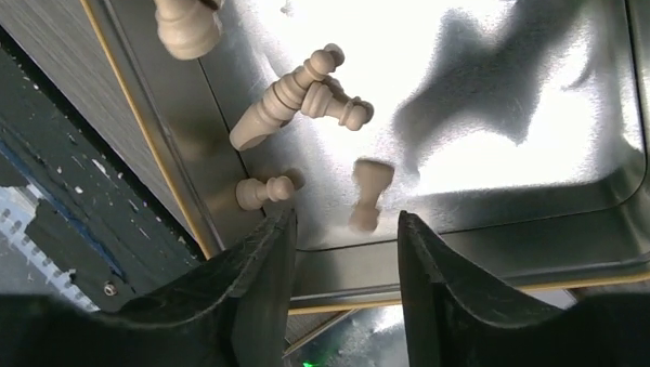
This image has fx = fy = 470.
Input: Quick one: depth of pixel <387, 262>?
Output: I'd say 0.22 m.
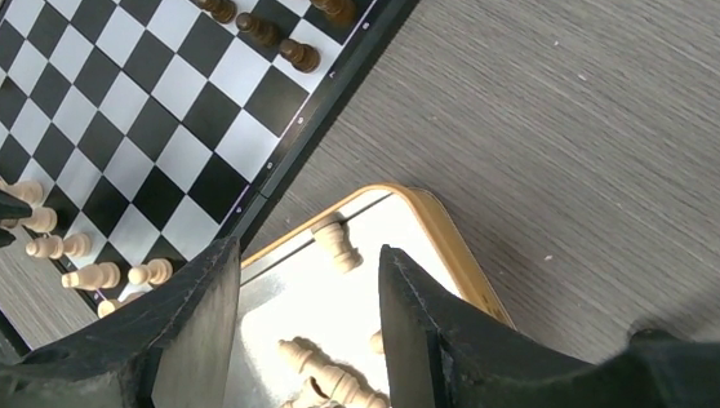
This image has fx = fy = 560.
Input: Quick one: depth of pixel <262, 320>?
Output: I'd say 0.34 m.
